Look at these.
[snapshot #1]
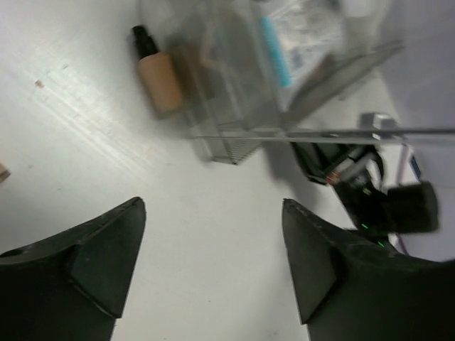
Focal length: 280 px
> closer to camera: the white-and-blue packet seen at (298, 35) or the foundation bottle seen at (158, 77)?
the white-and-blue packet
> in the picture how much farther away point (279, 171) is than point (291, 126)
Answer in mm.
approximately 204 mm
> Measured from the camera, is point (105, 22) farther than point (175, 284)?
nope
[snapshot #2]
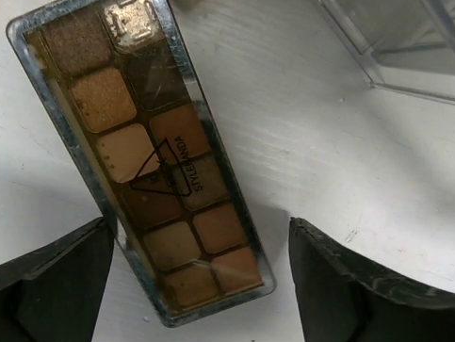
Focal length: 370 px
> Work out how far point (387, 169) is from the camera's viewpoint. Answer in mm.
approximately 155 mm
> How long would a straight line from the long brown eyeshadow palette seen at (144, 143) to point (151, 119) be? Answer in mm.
approximately 9 mm
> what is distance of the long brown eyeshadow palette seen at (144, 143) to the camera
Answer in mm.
approximately 128 mm
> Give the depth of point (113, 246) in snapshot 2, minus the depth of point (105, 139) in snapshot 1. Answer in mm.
-154 mm
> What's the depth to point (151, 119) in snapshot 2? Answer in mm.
approximately 126 mm
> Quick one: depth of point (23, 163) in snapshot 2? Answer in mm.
approximately 137 mm
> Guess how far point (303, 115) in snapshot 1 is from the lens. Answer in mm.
approximately 272 mm
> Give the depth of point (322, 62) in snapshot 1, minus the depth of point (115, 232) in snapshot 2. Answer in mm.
133 mm
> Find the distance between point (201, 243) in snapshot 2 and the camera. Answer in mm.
approximately 144 mm
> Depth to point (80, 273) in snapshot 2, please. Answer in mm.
approximately 113 mm
